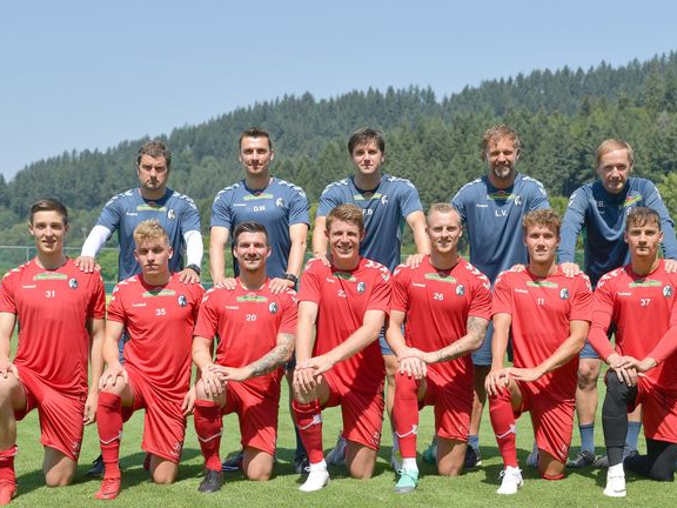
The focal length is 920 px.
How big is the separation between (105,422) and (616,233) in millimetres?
4152

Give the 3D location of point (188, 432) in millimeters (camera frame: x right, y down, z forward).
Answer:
(-1469, 1748, 9126)

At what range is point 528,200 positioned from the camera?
24.4 ft

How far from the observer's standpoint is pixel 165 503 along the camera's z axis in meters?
5.85

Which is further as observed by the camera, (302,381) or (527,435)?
(527,435)

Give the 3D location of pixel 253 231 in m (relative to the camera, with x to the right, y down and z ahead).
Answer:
(-0.60, -0.16, 6.55)

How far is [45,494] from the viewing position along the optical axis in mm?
6208

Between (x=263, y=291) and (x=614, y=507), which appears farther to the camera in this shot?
(x=263, y=291)

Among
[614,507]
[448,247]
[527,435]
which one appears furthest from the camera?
[527,435]

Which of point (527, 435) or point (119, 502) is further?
point (527, 435)

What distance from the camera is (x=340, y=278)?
678 cm

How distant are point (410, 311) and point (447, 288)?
12.8 inches

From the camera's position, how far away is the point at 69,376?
658 centimetres

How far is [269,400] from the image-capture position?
6703 mm

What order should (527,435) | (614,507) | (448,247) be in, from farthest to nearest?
1. (527,435)
2. (448,247)
3. (614,507)

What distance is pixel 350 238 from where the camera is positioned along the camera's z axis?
659cm

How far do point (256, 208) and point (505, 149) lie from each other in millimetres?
2070

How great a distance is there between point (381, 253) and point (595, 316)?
1.93 metres

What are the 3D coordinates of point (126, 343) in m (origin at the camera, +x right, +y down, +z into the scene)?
(-1.54, 0.65, 6.77)

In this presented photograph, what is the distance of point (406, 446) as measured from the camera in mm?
6247

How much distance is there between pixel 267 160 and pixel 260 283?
133 cm

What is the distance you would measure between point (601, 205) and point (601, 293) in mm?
1046

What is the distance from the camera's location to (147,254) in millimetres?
6614
